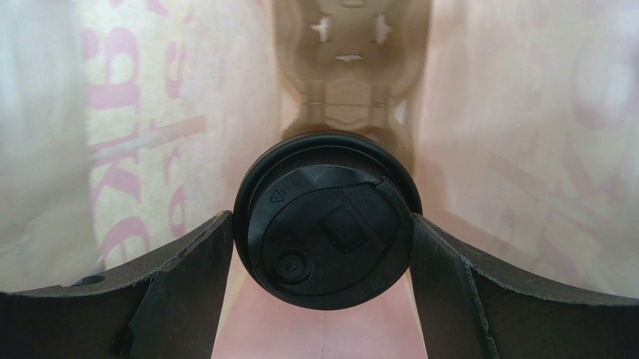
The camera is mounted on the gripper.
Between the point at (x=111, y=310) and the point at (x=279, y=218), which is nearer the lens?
the point at (x=111, y=310)

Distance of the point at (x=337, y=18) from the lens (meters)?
0.20 m

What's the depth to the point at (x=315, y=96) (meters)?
0.23 m

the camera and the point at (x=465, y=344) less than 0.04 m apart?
no

